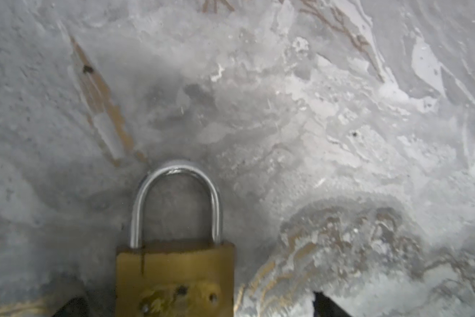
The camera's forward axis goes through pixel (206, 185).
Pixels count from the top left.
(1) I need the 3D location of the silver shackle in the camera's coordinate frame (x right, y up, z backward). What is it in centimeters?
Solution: (-1.2, 0.3, -10.7)
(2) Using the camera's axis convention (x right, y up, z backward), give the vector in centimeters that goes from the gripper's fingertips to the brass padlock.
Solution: (-0.9, 1.4, 0.2)
